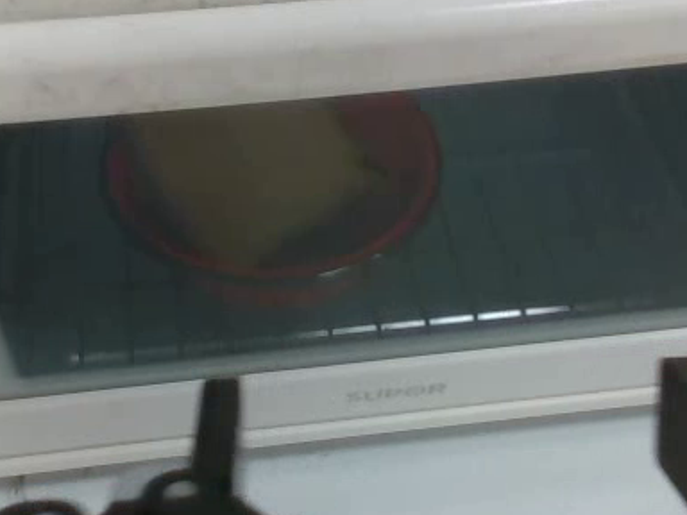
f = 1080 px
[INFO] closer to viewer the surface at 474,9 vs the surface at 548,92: the surface at 474,9
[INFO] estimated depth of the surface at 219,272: 423 mm
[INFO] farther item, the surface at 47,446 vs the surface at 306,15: the surface at 47,446
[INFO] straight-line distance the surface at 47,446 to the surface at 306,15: 283 mm
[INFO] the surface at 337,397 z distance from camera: 484 mm
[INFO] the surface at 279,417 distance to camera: 488 mm
